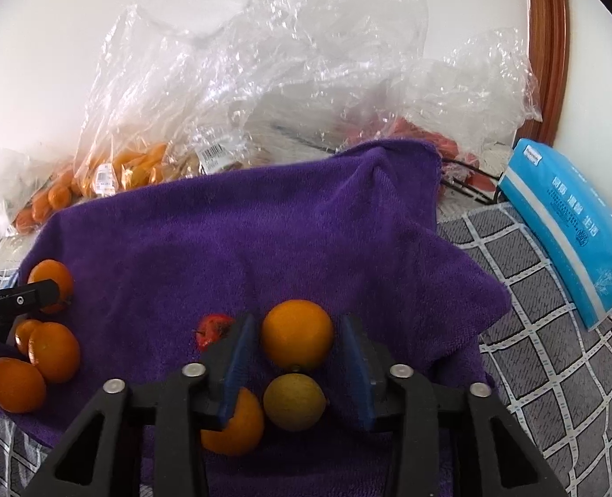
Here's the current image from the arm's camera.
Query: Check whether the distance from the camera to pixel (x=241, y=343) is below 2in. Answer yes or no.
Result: No
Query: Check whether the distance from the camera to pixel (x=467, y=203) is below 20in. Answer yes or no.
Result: Yes
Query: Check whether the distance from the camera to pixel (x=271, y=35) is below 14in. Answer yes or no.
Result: Yes
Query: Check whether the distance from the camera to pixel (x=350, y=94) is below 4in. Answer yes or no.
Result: No
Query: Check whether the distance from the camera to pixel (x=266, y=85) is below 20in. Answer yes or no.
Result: Yes
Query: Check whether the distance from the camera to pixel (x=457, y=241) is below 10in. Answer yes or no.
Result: Yes
